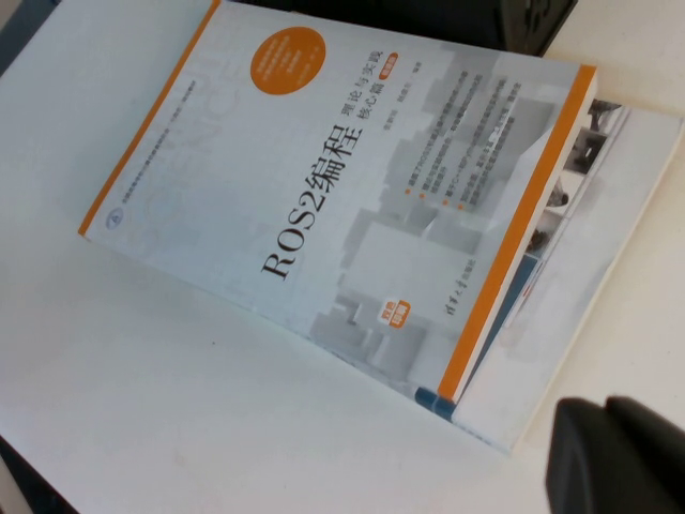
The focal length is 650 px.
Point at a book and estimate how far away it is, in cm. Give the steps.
Pixel: (350, 181)
Edge pixels: (268, 318), (410, 36)
Apparent size = sqrt((410 - 268)**2 + (318 - 36)**2) = 316 px
Actual size ~ 18.5 cm
Depth = focal length * actual size / apparent size = 650 * 18.5 / 316 = 38.1 cm
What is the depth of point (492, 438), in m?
0.307
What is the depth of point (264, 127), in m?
0.395
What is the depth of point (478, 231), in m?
0.328
